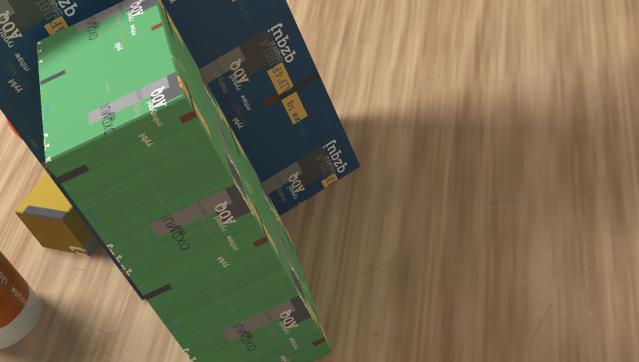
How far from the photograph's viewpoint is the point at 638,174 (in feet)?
1.73

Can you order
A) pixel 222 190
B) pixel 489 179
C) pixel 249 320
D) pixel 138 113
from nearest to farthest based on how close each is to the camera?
pixel 138 113 < pixel 222 190 < pixel 249 320 < pixel 489 179

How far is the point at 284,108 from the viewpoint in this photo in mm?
562

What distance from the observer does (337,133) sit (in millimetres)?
587

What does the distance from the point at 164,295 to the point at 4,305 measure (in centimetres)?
17.3

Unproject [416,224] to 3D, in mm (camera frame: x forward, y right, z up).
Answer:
(558, 54, -24)

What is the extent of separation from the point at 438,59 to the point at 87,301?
271 millimetres

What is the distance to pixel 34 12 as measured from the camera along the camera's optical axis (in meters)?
0.47

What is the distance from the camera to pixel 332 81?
0.68 m

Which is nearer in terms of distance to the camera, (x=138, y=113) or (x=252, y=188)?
(x=138, y=113)

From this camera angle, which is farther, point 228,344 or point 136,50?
point 228,344

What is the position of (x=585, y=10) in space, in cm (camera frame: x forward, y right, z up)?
(63.8, 16.9, 10.8)

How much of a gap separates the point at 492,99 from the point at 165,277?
252 mm

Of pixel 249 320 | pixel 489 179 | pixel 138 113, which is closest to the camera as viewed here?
pixel 138 113

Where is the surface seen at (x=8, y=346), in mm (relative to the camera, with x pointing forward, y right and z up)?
(604, -188, -100)

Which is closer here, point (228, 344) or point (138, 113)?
point (138, 113)

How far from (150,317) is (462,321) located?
7.37 inches

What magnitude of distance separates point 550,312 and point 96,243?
0.30m

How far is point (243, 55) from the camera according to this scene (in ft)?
1.75

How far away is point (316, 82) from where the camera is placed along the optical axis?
56.2cm

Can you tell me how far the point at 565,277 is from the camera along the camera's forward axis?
0.50 m

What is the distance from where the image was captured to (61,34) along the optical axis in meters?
0.47

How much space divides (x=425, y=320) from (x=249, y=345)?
0.294 feet
